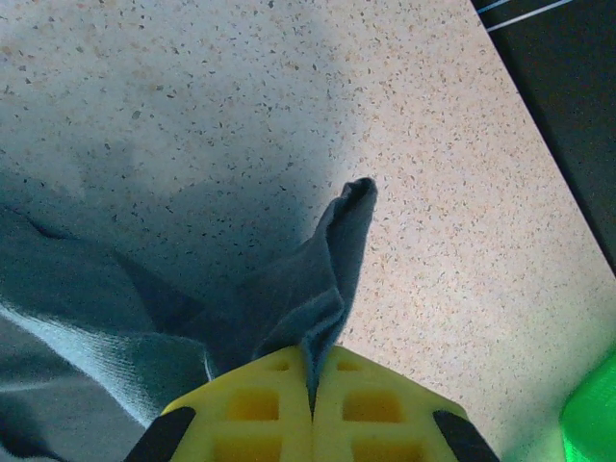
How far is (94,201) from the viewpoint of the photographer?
19.7cm

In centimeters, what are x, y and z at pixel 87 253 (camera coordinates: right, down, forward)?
(-11.6, 1.2, 19.5)

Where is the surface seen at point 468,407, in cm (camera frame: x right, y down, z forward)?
(16.5, 18.2, 38.2)

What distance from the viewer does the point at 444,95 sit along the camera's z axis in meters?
0.302

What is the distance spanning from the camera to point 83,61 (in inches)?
7.31

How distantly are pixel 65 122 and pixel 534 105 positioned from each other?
1.247 ft

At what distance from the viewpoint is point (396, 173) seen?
29.0cm

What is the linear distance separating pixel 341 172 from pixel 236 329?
5.06 inches

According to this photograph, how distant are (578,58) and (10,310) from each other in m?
0.407

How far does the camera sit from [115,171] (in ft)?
0.656

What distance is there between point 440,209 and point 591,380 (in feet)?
1.228

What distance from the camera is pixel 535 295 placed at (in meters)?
0.408

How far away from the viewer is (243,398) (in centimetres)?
7.1

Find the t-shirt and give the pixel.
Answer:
(322, 289)

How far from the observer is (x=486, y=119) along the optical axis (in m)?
0.329

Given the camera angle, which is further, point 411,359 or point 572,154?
point 572,154

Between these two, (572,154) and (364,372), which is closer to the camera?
(364,372)

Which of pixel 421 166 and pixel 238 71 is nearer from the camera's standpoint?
pixel 238 71
